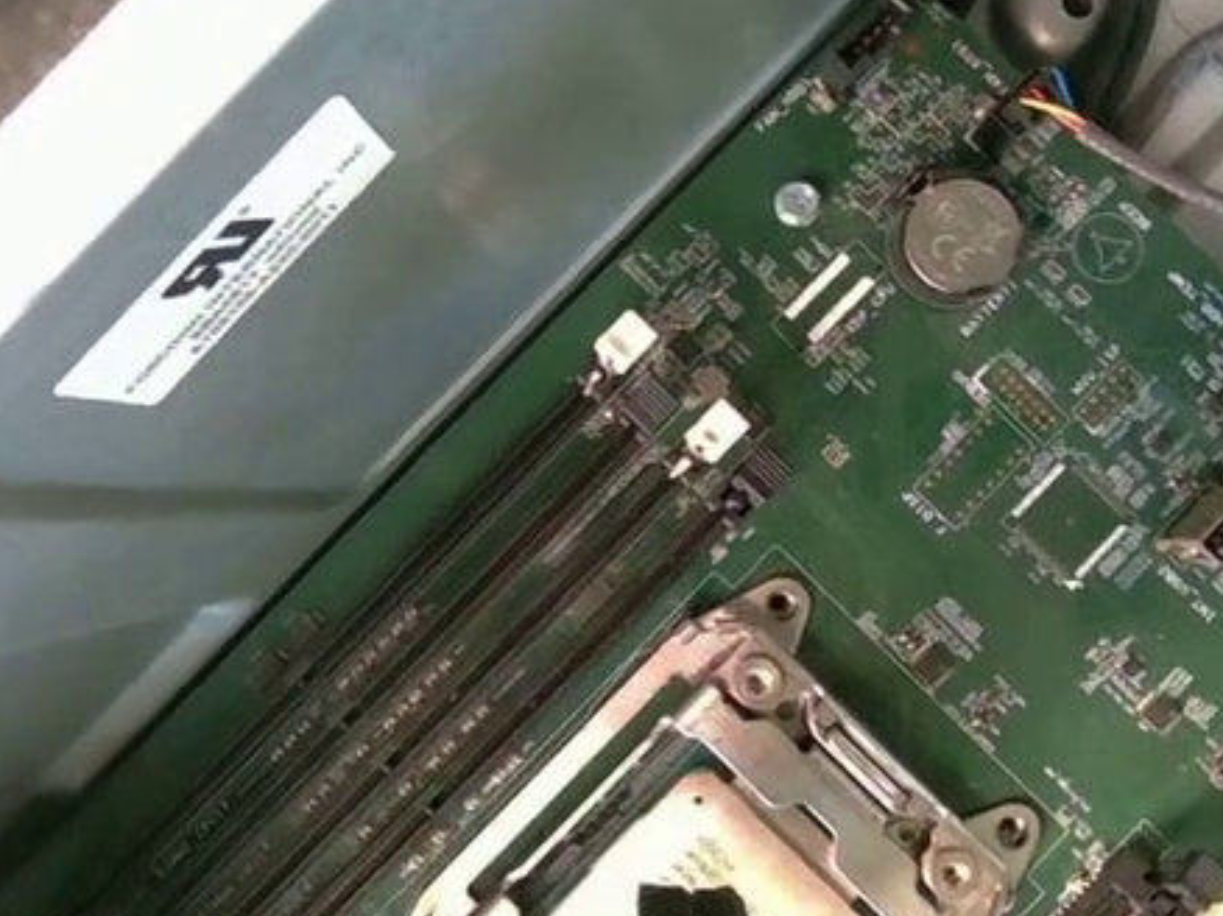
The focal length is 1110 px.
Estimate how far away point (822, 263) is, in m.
0.193
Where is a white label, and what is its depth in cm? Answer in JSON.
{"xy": [333, 157], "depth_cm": 8.5}
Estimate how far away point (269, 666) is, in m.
0.191
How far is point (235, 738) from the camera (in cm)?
19.1
